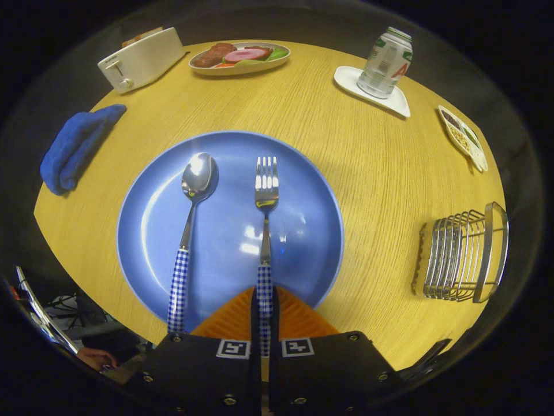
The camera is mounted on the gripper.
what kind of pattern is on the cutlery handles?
they have a blue and white checked pattern.
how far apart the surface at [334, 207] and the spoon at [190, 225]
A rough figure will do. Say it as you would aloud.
Twelve centimetres
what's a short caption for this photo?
robot gripper over a table setting
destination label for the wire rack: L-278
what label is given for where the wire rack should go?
the wire rack should go to L-278.
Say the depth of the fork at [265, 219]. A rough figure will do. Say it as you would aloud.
Sixteen centimetres
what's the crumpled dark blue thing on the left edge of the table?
a cloth
